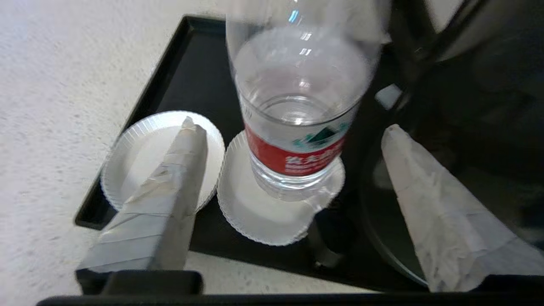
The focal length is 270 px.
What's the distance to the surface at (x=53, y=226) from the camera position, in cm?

19.1

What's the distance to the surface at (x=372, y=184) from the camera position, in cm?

19.1

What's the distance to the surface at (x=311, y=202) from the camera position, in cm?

19.5

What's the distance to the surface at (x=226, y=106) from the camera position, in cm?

23.7

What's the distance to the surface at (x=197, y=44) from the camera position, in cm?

26.9

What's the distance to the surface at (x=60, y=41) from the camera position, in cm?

27.2

